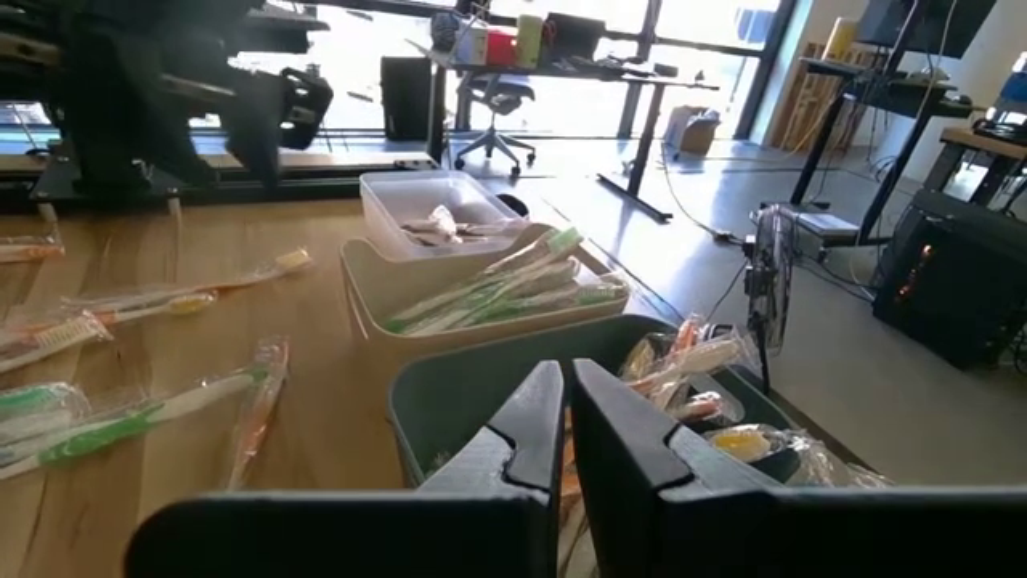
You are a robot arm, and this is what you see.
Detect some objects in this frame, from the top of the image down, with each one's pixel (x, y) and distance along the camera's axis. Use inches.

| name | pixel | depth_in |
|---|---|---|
| black computer tower | [405, 82] | 129.1 |
| office chair | [503, 93] | 123.8 |
| cardboard box | [690, 129] | 169.8 |
| clear plastic bin | [390, 199] | 22.7 |
| wrapped toothbrush | [26, 248] | 17.7 |
| wrapped toothbrush | [552, 248] | 17.1 |
| black fan | [771, 251] | 69.7 |
| wrapped toothbrush | [292, 262] | 19.9 |
| black computer tower | [952, 275] | 84.6 |
| beige plastic bin | [377, 288] | 16.4 |
| wrapped toothbrush | [20, 345] | 13.9 |
| wrapped toothbrush | [273, 354] | 15.5 |
| dark green plastic bin | [437, 403] | 11.9 |
| wrapped toothbrush | [32, 410] | 11.9 |
| wrapped toothbrush | [92, 434] | 11.8 |

